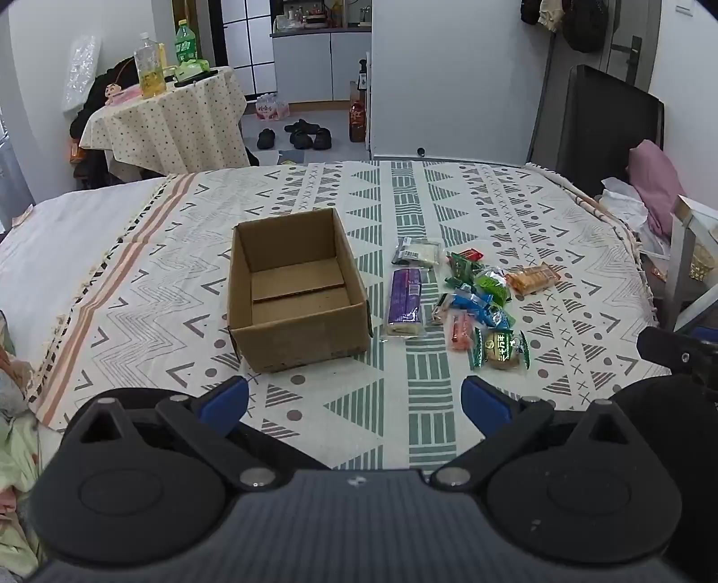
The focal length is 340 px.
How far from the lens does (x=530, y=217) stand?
61.7cm

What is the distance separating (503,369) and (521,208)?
1.368 feet

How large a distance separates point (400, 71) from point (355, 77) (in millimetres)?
1138

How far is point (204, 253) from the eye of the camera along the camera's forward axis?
0.56 metres

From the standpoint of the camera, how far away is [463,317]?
0.43 m

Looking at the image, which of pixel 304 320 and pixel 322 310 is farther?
pixel 322 310

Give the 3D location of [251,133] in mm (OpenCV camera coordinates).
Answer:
(-763, -1206, 2139)

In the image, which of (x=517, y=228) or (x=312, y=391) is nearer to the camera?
(x=312, y=391)

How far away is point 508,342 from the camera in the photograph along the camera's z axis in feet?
1.29

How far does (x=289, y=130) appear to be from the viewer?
2067mm

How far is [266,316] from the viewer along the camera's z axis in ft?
1.47

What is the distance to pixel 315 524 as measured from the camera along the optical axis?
47 millimetres

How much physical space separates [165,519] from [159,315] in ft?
1.63

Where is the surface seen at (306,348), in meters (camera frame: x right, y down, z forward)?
(-0.055, 0.055, 0.366)

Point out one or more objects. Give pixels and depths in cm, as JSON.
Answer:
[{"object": "patterned bedspread", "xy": [449, 426], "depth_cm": 34.8}, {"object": "open brown cardboard box", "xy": [294, 292], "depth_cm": 46.8}]

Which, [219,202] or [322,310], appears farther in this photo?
[219,202]

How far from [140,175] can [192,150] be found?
18.25 inches

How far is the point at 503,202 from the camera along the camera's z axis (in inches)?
25.97
